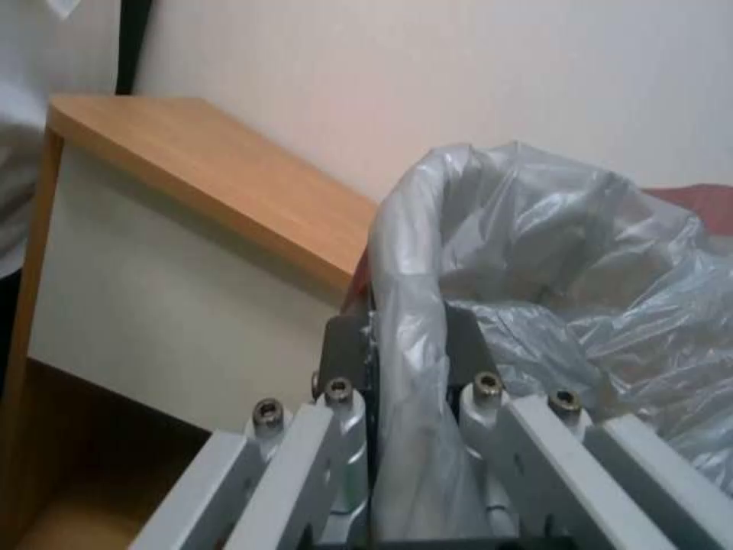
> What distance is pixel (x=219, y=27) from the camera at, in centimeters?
About 54.7 centimeters.
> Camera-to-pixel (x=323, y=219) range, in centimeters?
Somewhere near 39.2 centimeters.
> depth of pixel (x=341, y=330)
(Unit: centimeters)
It's about 12.4 centimeters away.
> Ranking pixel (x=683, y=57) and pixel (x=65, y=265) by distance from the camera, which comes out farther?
Probably pixel (x=683, y=57).
